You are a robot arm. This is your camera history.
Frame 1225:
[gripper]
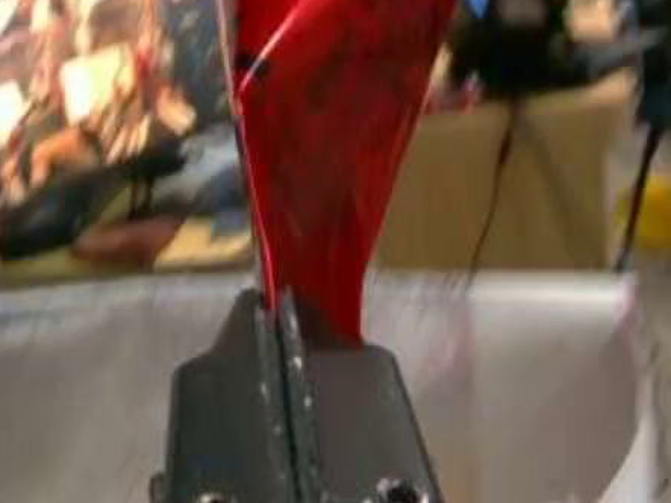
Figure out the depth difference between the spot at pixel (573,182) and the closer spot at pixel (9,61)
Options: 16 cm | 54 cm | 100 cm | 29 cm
29 cm
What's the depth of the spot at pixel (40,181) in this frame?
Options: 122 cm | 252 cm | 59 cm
122 cm
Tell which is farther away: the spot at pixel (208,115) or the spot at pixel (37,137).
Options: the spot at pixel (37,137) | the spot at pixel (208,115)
the spot at pixel (208,115)
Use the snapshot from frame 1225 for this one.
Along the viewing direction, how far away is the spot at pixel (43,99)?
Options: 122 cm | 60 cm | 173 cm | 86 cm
122 cm
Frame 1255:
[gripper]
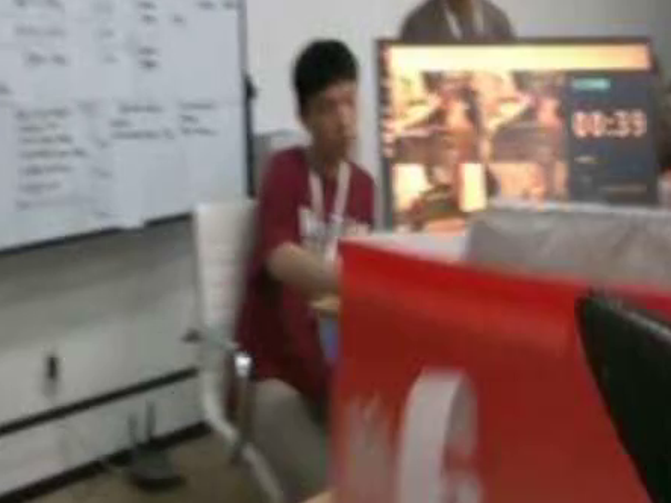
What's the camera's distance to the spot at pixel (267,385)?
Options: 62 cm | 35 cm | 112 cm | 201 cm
201 cm
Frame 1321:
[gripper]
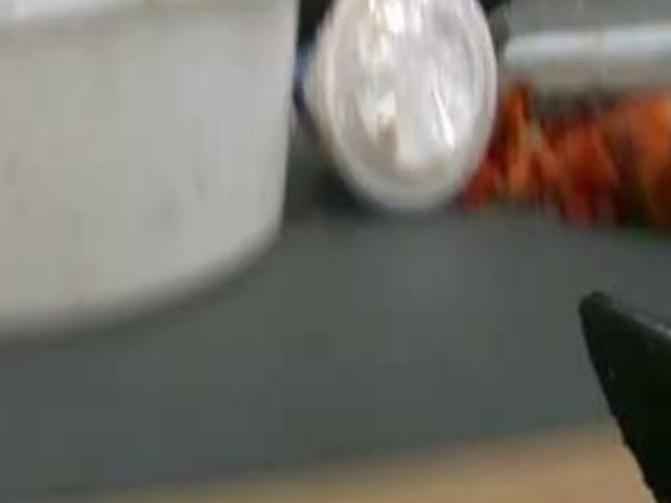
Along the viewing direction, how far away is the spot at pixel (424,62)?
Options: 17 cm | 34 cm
34 cm
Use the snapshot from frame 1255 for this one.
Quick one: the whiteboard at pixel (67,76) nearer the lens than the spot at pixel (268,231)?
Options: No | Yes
No
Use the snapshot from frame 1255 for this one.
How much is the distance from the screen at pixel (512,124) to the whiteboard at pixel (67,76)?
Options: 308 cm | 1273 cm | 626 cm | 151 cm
151 cm
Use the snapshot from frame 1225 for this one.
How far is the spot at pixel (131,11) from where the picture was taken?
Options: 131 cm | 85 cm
131 cm
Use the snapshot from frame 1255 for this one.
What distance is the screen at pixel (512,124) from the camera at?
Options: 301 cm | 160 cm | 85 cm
160 cm
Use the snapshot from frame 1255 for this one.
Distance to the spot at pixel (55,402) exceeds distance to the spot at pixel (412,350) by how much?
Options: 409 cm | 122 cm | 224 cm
224 cm
